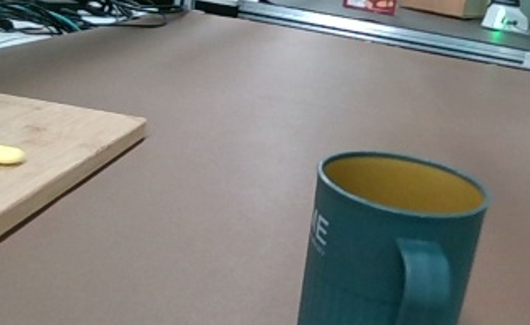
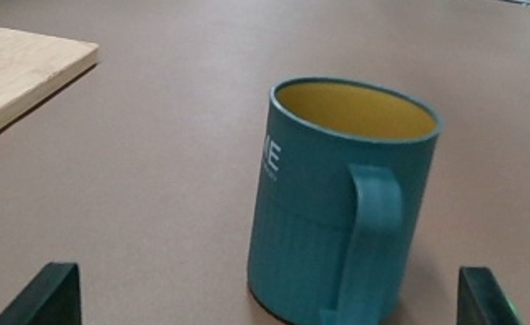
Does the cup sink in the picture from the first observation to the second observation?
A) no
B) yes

A

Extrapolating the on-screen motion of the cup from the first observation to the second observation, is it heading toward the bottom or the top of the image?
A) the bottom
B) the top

B

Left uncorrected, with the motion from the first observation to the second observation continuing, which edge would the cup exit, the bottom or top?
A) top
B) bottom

A

